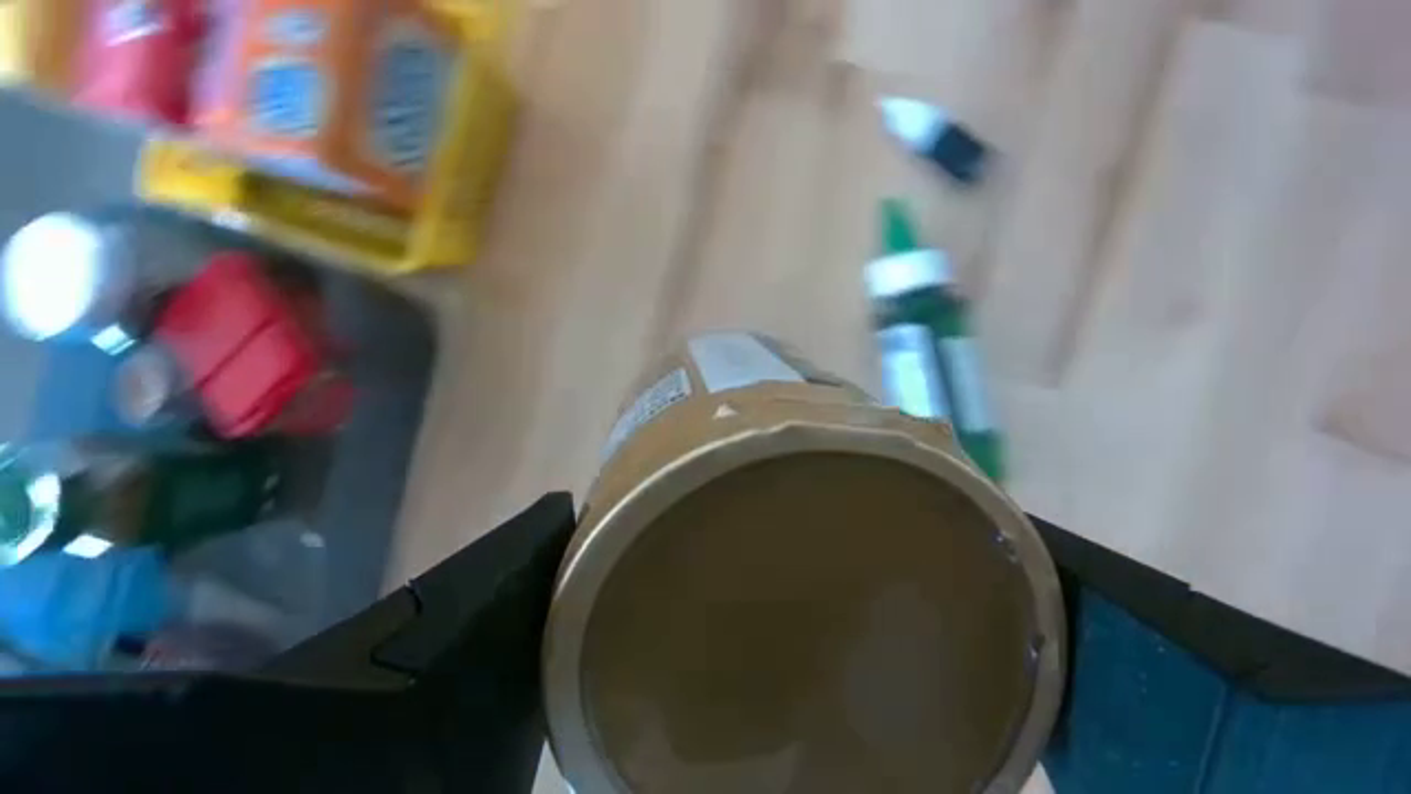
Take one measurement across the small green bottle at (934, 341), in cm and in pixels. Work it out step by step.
Real size ≈ 3.3 cm
Opposite edges: (883, 355), (969, 333)
Size in pixels = √((969 - 883)² + (355 - 333)²) = 89 px
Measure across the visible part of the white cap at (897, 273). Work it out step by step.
Real size ≈ 3.3 cm
Opposite edges: (864, 281), (949, 263)
Size in pixels = √((949 - 864)² + (281 - 263)²) = 87 px
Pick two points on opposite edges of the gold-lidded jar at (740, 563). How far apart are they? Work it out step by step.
Real size ≈ 5.3 cm
Opposite edges: (565, 563), (1050, 563)
Size in pixels = 1050 - 565 = 485 px
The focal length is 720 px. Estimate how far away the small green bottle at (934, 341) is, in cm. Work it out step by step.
Distance from the camera = focal length × real size / size in pixels = 720 × 3.3 / 89 = 26.7 cm
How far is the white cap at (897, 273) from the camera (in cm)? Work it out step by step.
Distance from the camera = focal length × real size / size in pixels = 720 × 3.3 / 87 = 27.3 cm
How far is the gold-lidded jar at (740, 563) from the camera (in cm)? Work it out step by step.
Distance from the camera = focal length × real size / size in pixels = 720 × 5.3 / 485 = 7.9 cm
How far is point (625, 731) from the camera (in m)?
0.079
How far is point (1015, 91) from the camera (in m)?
0.294
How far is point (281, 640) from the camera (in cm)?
36.9
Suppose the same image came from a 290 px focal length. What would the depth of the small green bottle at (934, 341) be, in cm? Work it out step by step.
Distance from the camera = focal length × real size / size in pixels = 290 × 3.3 / 89 = 10.8 cm
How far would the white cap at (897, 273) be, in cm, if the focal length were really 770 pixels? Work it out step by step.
Distance from the camera = focal length × real size / size in pixels = 770 × 3.3 / 87 = 29.2 cm
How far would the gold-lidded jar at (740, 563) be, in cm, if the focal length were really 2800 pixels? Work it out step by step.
Distance from the camera = focal length × real size / size in pixels = 2800 × 5.3 / 485 = 30.6 cm
